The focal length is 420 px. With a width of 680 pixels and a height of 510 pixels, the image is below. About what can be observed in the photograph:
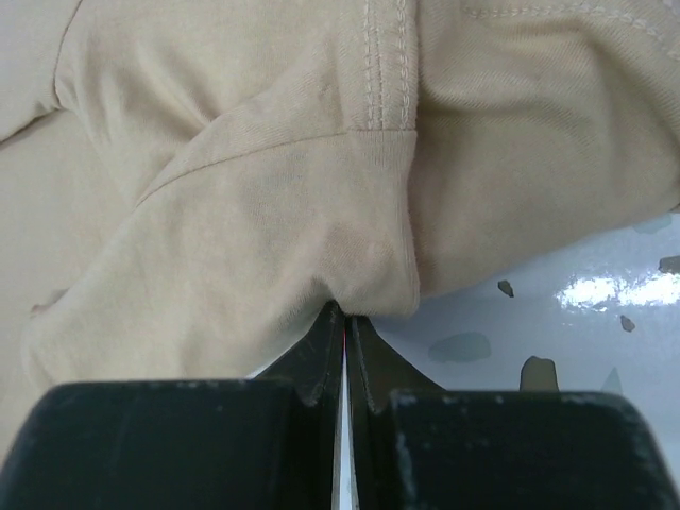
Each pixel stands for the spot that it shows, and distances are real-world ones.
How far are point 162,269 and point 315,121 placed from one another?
3.25 inches

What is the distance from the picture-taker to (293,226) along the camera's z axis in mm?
133

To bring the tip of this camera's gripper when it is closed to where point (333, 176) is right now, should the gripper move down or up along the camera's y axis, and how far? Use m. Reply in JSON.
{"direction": "up", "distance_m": 0.043}

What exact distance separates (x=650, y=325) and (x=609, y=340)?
1.1 cm

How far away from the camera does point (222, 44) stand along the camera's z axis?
0.482ft

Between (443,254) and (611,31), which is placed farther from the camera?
(443,254)

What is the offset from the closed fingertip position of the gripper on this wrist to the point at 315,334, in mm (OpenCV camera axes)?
(-7, 1, -40)

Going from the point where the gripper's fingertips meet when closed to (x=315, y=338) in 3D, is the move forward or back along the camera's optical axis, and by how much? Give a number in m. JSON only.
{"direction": "back", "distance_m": 0.043}

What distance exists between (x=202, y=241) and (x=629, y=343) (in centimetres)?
13.9

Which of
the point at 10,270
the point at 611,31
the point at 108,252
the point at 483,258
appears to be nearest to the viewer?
the point at 611,31

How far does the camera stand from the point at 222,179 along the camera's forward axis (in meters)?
0.134

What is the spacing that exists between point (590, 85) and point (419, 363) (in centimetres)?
9.8

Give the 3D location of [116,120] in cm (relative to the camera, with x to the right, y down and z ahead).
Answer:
(-9.0, -5.5, 16.1)

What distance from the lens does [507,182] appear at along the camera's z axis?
4.58 inches

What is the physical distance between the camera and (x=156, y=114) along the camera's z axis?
0.158 m

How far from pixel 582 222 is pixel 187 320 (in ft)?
0.453

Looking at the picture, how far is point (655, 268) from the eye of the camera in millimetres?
113

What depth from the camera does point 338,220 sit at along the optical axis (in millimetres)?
126

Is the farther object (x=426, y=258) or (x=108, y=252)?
(x=108, y=252)

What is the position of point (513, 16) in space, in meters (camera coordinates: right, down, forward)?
(0.042, -0.063, 0.106)

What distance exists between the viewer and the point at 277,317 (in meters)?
0.140

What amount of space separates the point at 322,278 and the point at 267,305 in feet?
0.087

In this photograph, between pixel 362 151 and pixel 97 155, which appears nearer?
pixel 362 151

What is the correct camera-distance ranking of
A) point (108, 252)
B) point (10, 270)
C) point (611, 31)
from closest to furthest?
point (611, 31)
point (108, 252)
point (10, 270)

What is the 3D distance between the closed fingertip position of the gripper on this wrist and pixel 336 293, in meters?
0.024

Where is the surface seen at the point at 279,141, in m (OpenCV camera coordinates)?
(-0.021, -0.036, 0.125)

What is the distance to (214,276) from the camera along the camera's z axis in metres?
0.149
